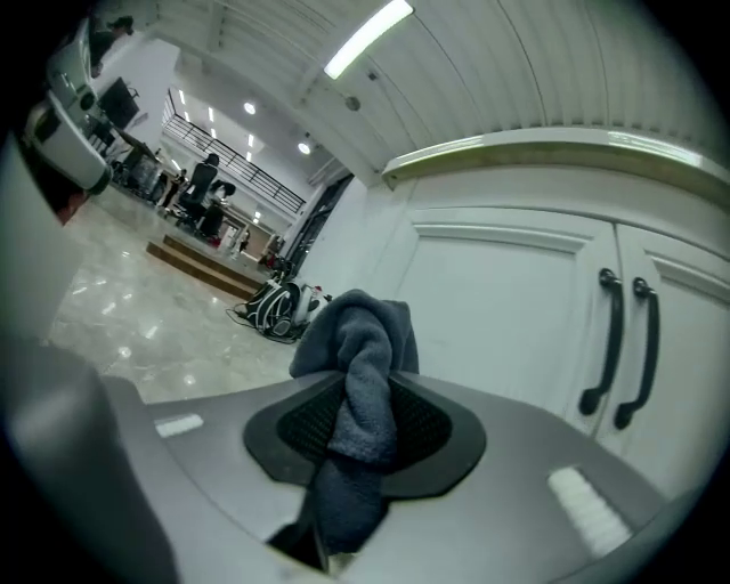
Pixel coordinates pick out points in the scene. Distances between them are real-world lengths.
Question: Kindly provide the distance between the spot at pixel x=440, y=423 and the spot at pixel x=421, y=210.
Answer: About 26.7 cm

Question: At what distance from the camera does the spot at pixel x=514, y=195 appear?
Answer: About 15.9 cm

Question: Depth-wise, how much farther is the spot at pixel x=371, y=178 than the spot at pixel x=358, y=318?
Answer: About 276.9 cm

